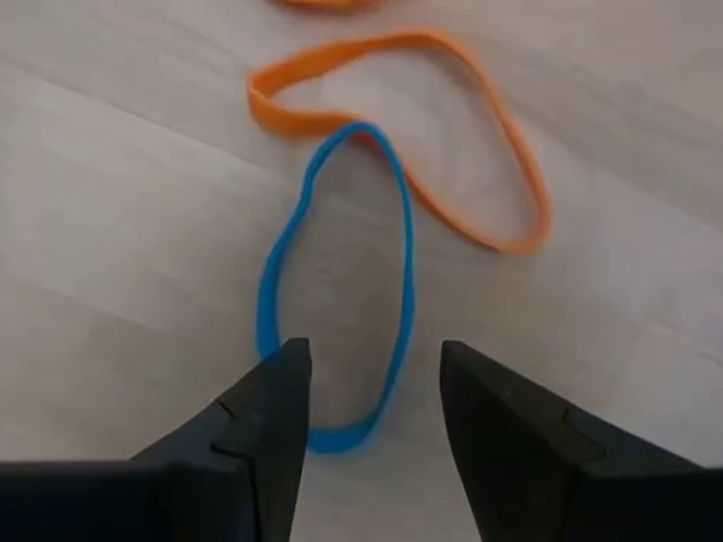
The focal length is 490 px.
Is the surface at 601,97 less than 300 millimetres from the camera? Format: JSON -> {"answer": true}
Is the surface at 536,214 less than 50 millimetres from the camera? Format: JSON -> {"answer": false}
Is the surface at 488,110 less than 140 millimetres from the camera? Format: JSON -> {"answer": true}
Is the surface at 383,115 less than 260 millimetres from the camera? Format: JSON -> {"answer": true}
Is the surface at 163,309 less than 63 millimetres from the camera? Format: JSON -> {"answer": false}
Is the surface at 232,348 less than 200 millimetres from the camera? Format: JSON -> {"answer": true}
